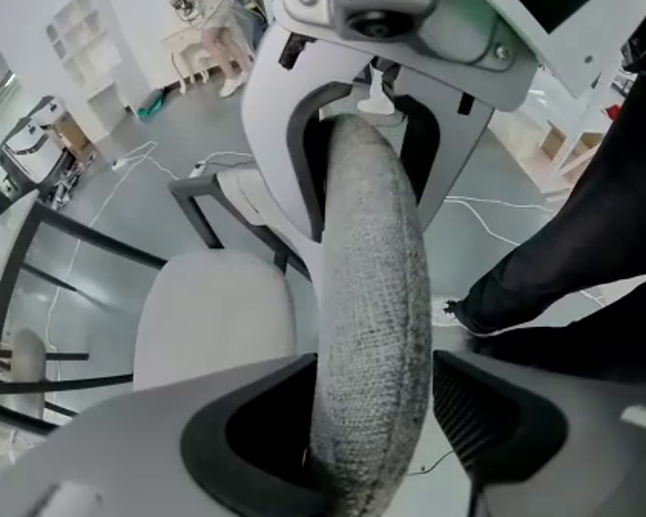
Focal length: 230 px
A string stretched from the spot at (180, 333) to the spot at (223, 326) would measure 0.113 m.
A string stretched from the spot at (192, 267) to the spot at (183, 283) would measure 0.043 m.
A string stretched from the spot at (494, 243) to the spot at (427, 54) would measure 1.066 m.
From the viewpoint of this photo, the spot at (192, 267) is 0.557 m away.
In the comparison between the spot at (494, 243) and the spot at (427, 54), the closer to the camera is the spot at (427, 54).
The distance between the camera and the spot at (223, 326) comes out to 0.487 m.
